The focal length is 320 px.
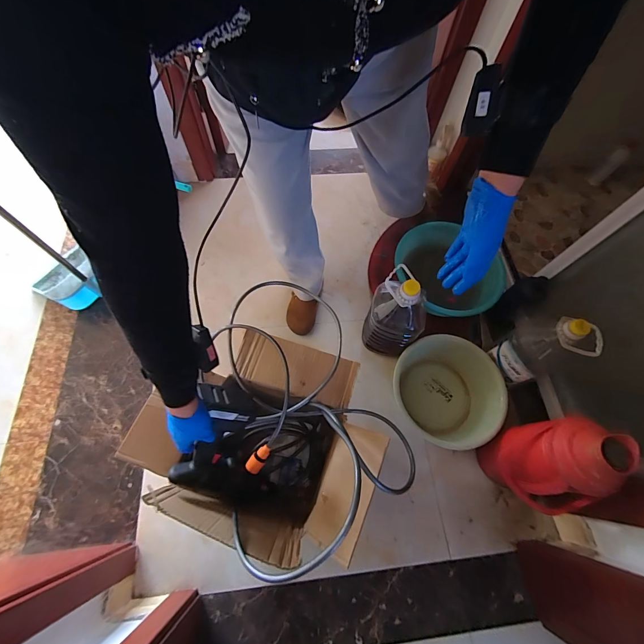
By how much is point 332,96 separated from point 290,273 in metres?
0.529

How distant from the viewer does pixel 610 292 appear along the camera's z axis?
0.781 metres

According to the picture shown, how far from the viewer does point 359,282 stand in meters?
1.145

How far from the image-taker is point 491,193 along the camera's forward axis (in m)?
0.405

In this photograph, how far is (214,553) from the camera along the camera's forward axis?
80.8cm

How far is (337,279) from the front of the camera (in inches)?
44.86

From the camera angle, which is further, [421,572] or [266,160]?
[421,572]

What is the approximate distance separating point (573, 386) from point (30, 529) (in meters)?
1.465

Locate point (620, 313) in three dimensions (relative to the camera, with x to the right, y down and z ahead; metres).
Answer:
(0.716, -0.023, 0.766)

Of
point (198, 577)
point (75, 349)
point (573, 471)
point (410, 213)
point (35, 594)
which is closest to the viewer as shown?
point (35, 594)

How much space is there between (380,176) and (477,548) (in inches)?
41.01

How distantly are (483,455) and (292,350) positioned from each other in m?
0.613

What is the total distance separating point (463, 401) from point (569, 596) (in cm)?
47.7

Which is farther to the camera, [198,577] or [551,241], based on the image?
[551,241]

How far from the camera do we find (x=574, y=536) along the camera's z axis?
31.83 inches

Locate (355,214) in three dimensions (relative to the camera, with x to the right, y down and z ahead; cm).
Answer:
(13.5, -43.5, 126.3)

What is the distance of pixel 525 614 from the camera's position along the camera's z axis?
79.0 centimetres

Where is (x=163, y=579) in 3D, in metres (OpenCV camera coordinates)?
(-0.388, 0.626, 0.786)

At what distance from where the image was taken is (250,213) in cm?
110.3

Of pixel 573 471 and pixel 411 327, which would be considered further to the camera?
pixel 411 327

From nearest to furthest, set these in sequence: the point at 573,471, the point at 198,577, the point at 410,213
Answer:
1. the point at 573,471
2. the point at 198,577
3. the point at 410,213

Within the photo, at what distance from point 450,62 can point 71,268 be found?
1.306 m

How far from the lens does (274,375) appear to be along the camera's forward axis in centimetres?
75.3
